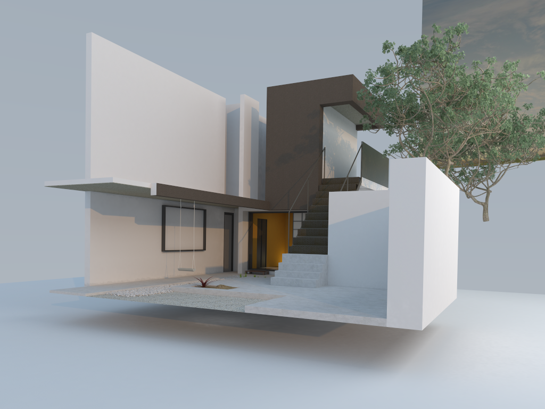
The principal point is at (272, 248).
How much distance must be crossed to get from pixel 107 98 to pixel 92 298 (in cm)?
589

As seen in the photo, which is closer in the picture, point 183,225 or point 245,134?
point 183,225

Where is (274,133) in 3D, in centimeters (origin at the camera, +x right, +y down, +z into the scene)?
(7, -350, 1431)

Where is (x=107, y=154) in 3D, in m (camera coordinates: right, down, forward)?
(-3.94, -2.25, 11.21)

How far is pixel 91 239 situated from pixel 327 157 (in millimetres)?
7228

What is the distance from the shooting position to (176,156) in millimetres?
13495

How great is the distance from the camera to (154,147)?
12662mm

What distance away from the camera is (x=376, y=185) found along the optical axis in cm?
1500

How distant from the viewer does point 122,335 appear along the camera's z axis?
8.78 m

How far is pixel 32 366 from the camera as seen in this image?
6.66m

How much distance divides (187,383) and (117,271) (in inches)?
249

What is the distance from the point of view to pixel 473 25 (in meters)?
22.7

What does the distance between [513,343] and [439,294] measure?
6.95 feet

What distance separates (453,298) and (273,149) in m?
7.22

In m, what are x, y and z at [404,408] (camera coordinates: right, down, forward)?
(1.47, 1.77, 5.23)

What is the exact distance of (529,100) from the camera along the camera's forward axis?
21093 millimetres

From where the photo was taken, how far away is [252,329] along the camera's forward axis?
31.3 ft

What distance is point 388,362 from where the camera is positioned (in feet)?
23.4

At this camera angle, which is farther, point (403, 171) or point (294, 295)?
point (294, 295)

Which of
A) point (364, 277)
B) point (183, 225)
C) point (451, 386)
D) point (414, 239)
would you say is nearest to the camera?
point (451, 386)

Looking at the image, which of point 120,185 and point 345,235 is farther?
point 345,235

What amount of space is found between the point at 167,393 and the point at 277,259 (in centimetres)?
1207

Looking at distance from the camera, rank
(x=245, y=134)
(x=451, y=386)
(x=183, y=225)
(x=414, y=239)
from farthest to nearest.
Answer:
(x=245, y=134)
(x=183, y=225)
(x=414, y=239)
(x=451, y=386)
